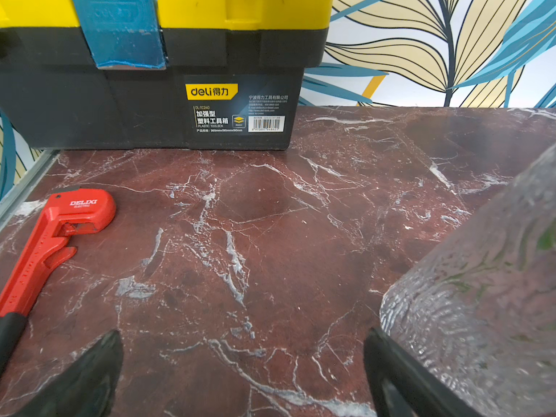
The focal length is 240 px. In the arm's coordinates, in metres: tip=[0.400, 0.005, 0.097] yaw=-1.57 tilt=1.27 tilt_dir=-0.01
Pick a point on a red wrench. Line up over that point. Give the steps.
Red wrench: pixel (77, 212)
Going straight down, the gripper lands at: (237, 388)
Error right in the image ≈ -0.146 m
Error up in the image ≈ 0.117 m
Image right, in the arm's axes = (cos(yaw), sin(yaw)) = (cos(-1.57), sin(-1.57)) = (0.001, -1.000)
Image up, in the arm's axes = (-sin(yaw), cos(yaw)) = (1.000, 0.001)
Move = error right × image right + error up × image up = -0.146 × (0.001, -1.000) + 0.117 × (1.000, 0.001) = (0.117, 0.146) m
Target = tip + move = (0.400, 0.005) + (0.117, 0.146) = (0.517, 0.151) m
Distance to move = √(0.117² + 0.146²) = 0.187 m
Lined up before the move (within 0.02 m)? 0.187 ≥ 0.02, so no
